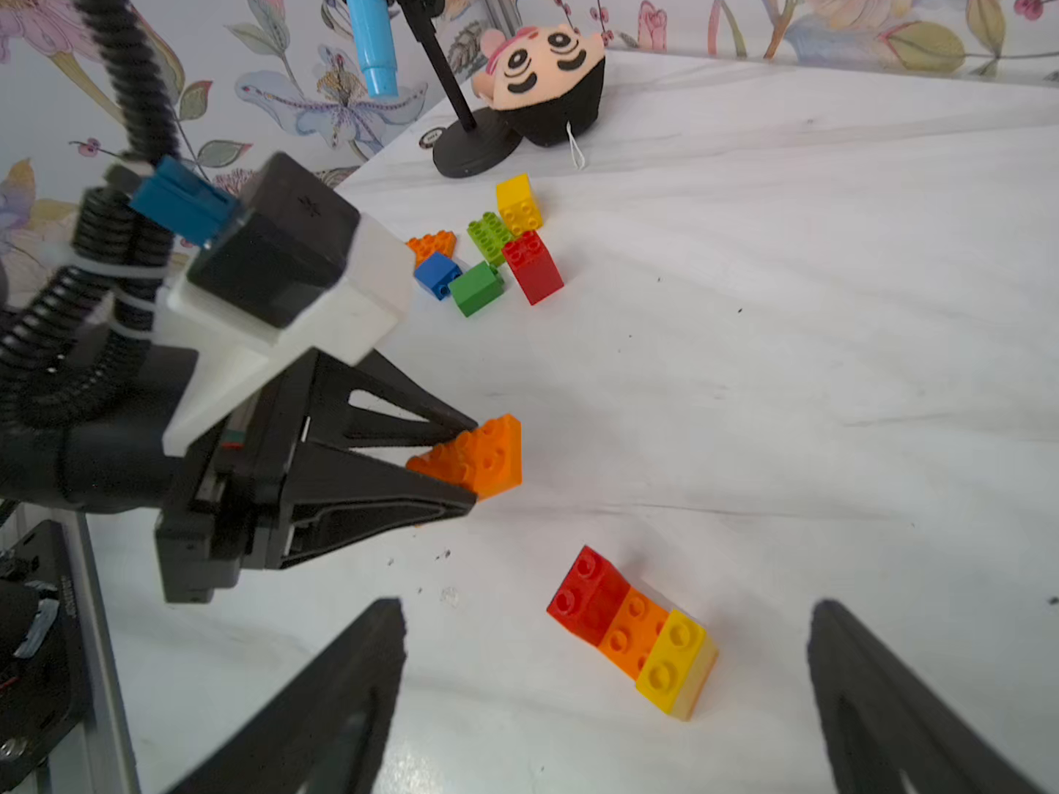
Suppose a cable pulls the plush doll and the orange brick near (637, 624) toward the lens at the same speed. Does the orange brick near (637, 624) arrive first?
yes

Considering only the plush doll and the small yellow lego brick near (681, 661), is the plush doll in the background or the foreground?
the background

